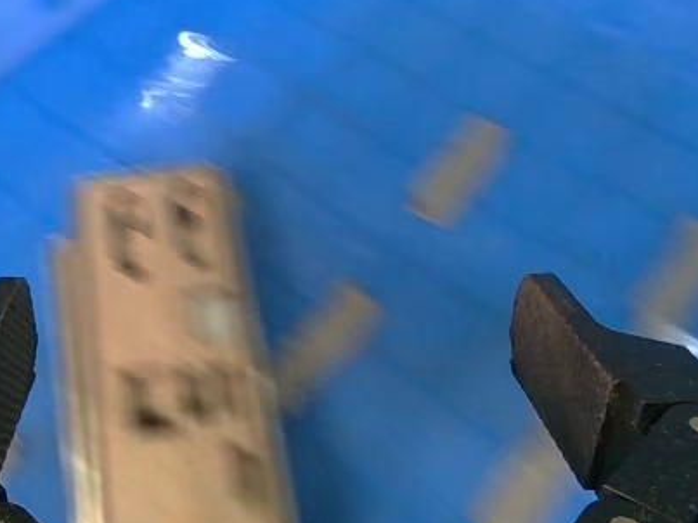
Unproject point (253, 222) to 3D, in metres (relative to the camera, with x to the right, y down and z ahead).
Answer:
(-0.032, -0.013, 0.244)

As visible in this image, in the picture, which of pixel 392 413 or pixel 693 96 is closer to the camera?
pixel 392 413

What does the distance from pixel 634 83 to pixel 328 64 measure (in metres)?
0.106

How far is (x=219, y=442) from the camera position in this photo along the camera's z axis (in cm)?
18.6

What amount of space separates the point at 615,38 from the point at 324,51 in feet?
0.342

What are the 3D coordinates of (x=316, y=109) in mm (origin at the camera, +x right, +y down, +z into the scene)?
(-12, -53, 267)

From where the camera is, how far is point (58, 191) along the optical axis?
9.61 inches

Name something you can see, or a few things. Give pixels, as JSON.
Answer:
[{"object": "plates", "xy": [175, 376]}]

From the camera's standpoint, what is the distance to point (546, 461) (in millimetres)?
214

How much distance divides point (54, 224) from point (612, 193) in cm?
18.2

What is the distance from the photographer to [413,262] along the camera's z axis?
241 millimetres

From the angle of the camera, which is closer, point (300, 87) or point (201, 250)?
point (201, 250)

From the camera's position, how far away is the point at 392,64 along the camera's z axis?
0.913ft

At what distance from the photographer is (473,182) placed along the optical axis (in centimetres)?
25.7

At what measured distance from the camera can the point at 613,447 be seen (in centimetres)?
13.1

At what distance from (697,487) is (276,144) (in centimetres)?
18.5

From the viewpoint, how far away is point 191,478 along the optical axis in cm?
18.1
